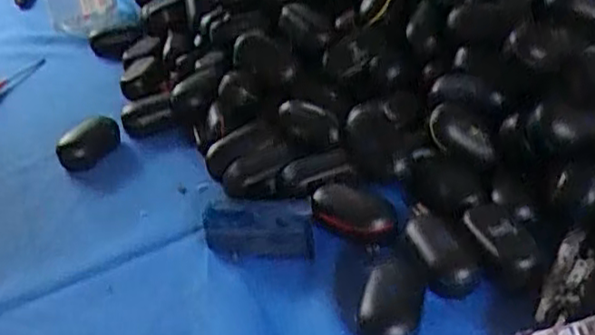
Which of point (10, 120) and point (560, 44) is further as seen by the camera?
point (10, 120)

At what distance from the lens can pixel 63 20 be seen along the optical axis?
3.262 ft

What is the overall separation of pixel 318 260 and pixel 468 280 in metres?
0.101

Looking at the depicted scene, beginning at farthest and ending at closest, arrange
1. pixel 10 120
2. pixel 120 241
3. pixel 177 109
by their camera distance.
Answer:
1. pixel 10 120
2. pixel 177 109
3. pixel 120 241

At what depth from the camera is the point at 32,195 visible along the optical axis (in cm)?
59.9

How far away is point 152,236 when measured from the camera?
20.24 inches

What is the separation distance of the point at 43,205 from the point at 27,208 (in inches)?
0.61

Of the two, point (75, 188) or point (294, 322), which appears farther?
point (75, 188)

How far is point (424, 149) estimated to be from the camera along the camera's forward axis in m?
0.527

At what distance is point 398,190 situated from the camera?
50.2cm

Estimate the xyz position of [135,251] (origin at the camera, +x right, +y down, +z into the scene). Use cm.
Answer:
(-12.1, 6.3, 50.1)

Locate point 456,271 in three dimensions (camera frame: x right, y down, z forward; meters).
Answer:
(0.100, 0.066, 0.427)

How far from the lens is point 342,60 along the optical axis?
59.2cm

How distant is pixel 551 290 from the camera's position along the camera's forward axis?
0.400m

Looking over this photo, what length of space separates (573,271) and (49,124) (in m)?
0.527

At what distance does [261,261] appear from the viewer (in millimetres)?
479

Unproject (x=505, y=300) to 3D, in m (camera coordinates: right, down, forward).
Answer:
(0.125, 0.079, 0.409)

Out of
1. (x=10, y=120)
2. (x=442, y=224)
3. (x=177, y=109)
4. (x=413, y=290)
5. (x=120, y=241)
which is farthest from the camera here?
(x=10, y=120)

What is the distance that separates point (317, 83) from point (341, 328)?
248mm

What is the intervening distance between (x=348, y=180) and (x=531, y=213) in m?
0.132

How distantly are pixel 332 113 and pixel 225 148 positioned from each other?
0.092 metres

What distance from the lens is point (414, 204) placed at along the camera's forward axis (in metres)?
0.496
